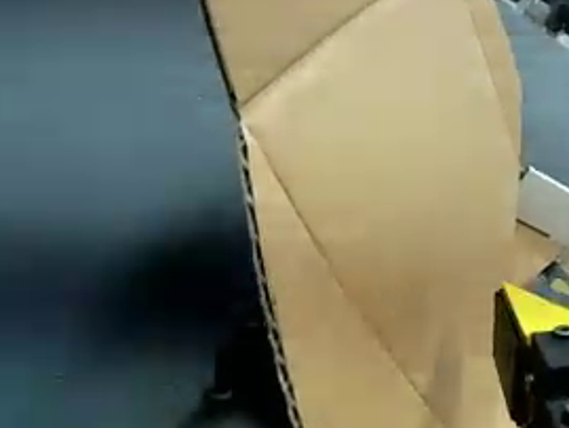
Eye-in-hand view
The distance between the lens and the spot at pixel (x=540, y=36) is 53.6 centimetres.
In this photo, of the spot at pixel (x=131, y=407) and the spot at pixel (x=79, y=76), the one closer to the camera is the spot at pixel (x=131, y=407).
Out of the spot at pixel (x=138, y=197) and the spot at pixel (x=163, y=70), the one further from the camera is the spot at pixel (x=163, y=70).
In camera coordinates, the spot at pixel (x=538, y=283) has a depth of 21.0 centimetres.
The camera depth at the spot at pixel (x=81, y=83) is 23.1 centimetres.
